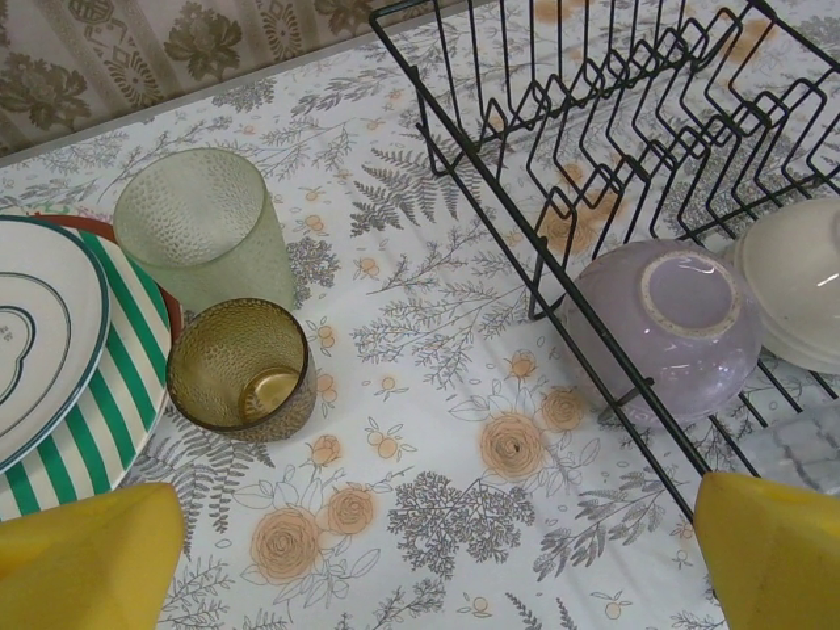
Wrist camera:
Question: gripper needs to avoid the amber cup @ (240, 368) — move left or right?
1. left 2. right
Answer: 2

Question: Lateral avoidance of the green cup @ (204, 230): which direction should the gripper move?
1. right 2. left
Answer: 1

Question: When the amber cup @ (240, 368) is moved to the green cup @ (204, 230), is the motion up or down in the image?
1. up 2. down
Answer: 1

